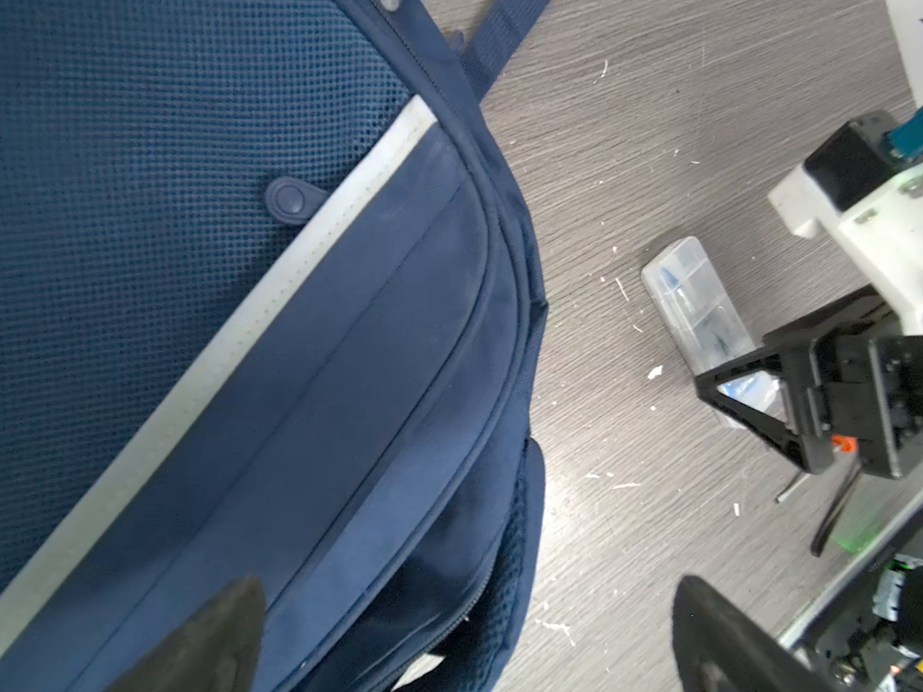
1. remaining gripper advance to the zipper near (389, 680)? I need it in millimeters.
29 millimeters
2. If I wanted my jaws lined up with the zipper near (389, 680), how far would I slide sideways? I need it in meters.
left 0.024 meters
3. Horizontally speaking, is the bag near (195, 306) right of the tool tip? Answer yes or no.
no
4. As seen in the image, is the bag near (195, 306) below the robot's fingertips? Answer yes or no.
no
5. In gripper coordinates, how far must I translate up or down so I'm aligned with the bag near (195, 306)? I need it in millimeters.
up 46 millimeters
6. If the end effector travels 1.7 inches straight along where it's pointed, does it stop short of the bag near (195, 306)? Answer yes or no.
yes
